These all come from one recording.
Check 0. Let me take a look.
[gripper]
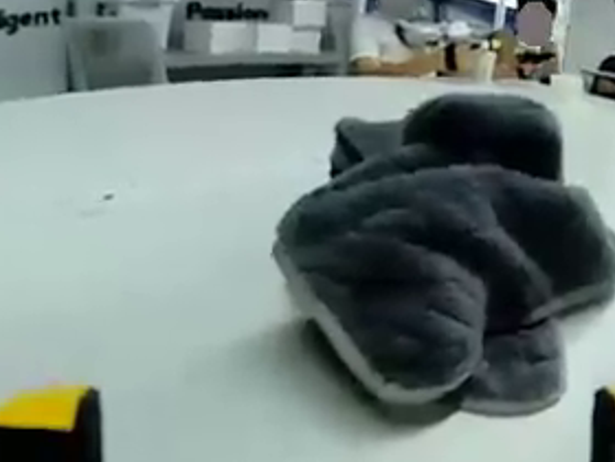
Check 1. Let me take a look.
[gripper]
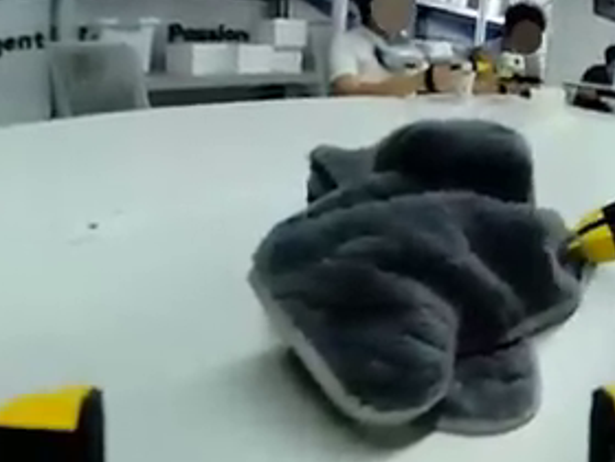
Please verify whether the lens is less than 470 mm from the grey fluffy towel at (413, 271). Yes
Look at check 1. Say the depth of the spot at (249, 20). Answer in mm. 2742 mm
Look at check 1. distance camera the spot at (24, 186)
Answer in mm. 490 mm
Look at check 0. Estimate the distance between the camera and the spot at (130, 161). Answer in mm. 491 mm
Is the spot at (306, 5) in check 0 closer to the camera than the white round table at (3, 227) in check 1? No
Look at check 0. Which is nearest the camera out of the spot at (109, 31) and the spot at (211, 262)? The spot at (211, 262)
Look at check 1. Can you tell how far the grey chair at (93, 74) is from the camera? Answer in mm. 1293 mm
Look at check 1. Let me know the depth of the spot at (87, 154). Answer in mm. 620 mm
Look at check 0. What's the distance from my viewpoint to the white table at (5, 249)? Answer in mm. 298 mm
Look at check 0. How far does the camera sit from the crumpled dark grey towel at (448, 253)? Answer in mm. 210 mm
